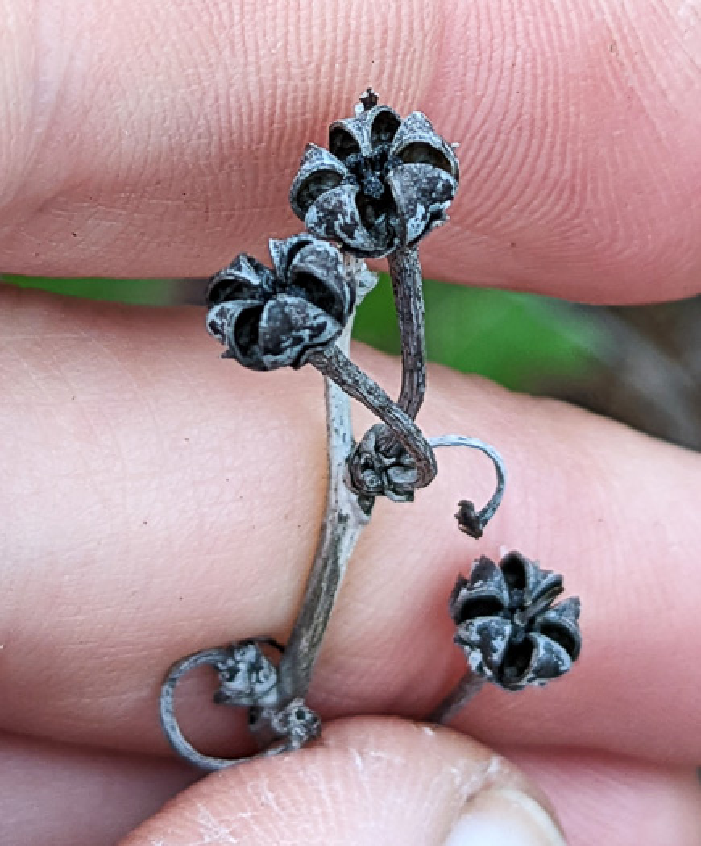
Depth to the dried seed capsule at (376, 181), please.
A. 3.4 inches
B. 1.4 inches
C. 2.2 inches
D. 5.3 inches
C
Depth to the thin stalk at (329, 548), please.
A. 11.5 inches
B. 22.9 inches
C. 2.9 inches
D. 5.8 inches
C
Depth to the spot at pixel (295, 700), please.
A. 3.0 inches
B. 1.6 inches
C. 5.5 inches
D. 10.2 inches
A
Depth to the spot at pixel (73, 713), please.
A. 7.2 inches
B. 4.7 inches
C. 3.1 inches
C
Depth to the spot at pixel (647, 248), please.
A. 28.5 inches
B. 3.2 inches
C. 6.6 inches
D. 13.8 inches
B
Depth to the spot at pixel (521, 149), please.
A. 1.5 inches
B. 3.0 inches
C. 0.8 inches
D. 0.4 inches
B
